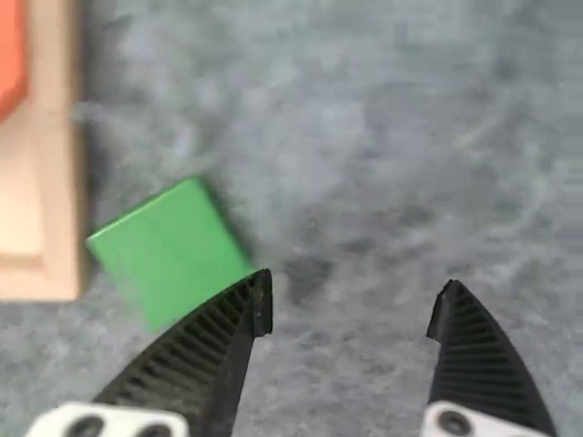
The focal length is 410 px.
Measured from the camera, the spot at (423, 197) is 136 mm away.
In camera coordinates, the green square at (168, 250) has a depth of 124 mm.
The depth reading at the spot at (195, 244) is 125 mm.
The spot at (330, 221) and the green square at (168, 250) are 51 mm apart.
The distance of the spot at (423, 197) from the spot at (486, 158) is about 24 mm.
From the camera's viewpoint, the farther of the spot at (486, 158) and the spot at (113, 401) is the spot at (486, 158).
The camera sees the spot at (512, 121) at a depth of 133 mm.
